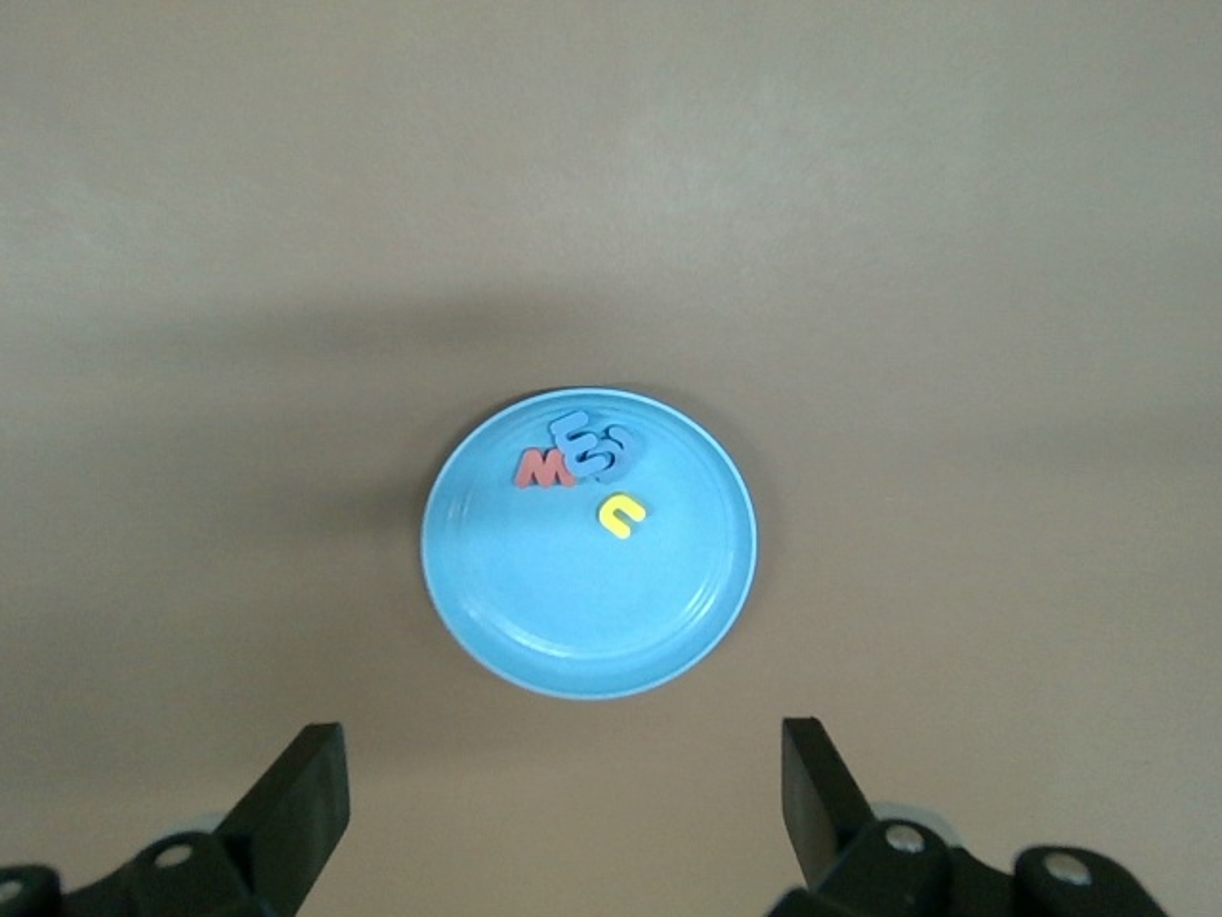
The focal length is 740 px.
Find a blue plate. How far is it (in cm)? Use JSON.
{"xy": [592, 583], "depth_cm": 46.8}
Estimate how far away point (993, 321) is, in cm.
43.5
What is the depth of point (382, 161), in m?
0.402
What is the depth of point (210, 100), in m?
0.391
